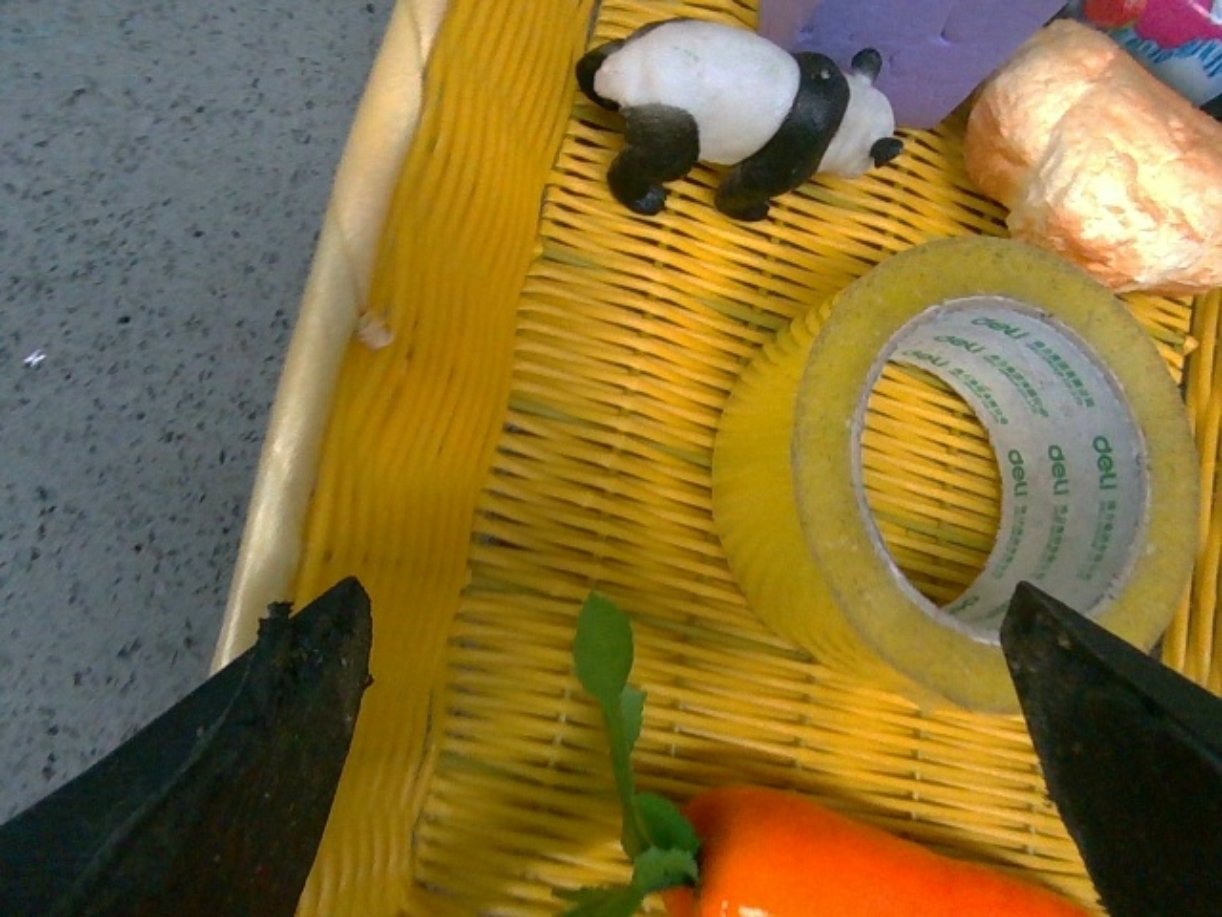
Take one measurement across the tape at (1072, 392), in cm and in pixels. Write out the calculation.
Physical size ~ 12.0 cm
Edge pixels: (739, 583), (1172, 382)
Size in pixels = sqrt((1172 - 739)**2 + (583 - 382)**2) = 477 px
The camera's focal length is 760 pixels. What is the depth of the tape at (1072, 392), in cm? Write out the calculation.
Depth = focal length * physical size / size in pixels = 760 * 12.0 / 477 = 19.1 cm
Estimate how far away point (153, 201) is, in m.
0.19
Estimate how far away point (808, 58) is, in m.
0.19
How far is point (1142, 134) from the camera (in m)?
0.20
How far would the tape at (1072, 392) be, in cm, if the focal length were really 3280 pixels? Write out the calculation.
Depth = focal length * physical size / size in pixels = 3280 * 12.0 / 477 = 82.5 cm
